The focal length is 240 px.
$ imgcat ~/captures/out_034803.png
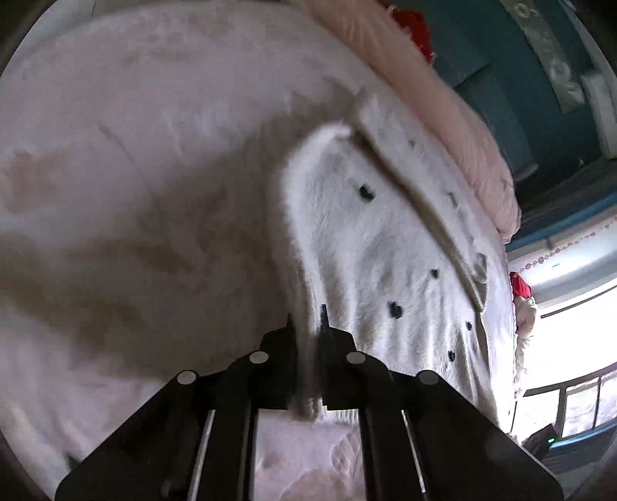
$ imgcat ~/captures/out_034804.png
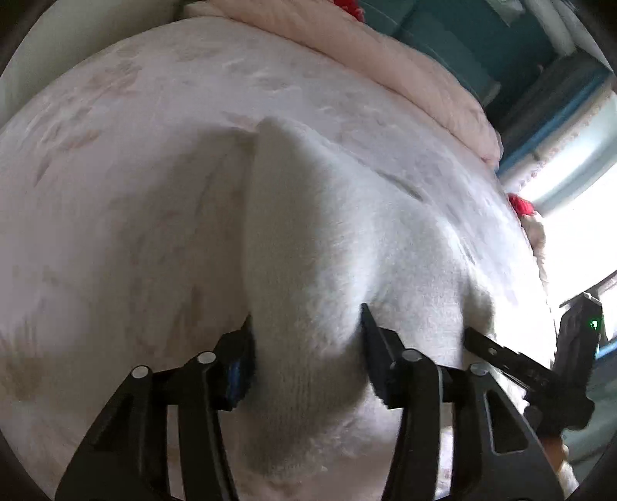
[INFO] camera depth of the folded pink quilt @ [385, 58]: 59.3 cm
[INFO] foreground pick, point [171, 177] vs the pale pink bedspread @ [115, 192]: the pale pink bedspread @ [115, 192]
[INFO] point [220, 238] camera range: 14.8 cm
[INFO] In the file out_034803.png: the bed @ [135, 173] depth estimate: 12.5 cm
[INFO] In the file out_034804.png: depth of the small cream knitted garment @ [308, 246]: 11.0 cm
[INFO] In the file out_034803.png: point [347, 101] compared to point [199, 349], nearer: point [199, 349]
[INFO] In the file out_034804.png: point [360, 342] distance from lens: 9.9 cm
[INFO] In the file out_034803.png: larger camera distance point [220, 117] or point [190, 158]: point [220, 117]
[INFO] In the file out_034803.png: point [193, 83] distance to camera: 17.5 cm
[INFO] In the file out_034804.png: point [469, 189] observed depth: 56.1 cm
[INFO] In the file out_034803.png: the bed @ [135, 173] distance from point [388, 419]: 18.9 cm
